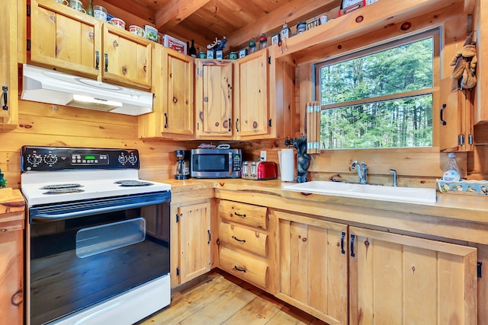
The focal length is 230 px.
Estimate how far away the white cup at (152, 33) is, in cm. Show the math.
Opposite edges: (145, 25), (157, 42)
Physical size: about 18.3 cm
Size in the image = sqrt((157 - 145)^2 + (42 - 25)^2) = 21 px
Distance = focal length * physical size / size in the image = 230 * 18.3 / 21 = 200.4 cm
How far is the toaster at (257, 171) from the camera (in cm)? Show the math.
Opposite edges: (241, 170), (277, 170)
Physical size: about 34.5 cm
Size in the image = 277 - 241 = 36 px
Distance = focal length * physical size / size in the image = 230 * 34.5 / 36 = 220.4 cm
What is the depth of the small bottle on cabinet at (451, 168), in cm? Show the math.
Opposite edges: (451, 152), (451, 181)
Physical size: about 17.5 cm
Size in the image = 181 - 152 = 29 px
Distance = focal length * physical size / size in the image = 230 * 17.5 / 29 = 138.8 cm
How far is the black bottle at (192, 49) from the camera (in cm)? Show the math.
Opposite edges: (191, 39), (192, 56)
Physical size: about 18.2 cm
Size in the image = sqrt((192 - 191)^2 + (56 - 39)^2) = 17 px
Distance = focal length * physical size / size in the image = 230 * 18.2 / 17 = 246.2 cm
